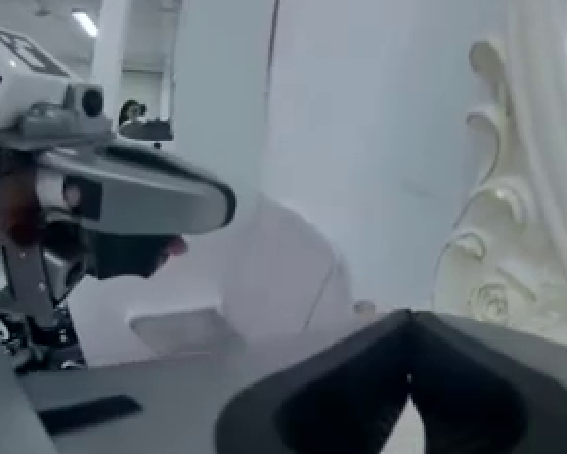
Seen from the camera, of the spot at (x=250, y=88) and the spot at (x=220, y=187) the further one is the spot at (x=250, y=88).
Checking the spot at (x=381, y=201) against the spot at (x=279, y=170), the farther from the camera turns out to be the spot at (x=279, y=170).
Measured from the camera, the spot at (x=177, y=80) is 80.0 cm away.
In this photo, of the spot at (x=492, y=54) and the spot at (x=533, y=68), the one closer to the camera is the spot at (x=533, y=68).
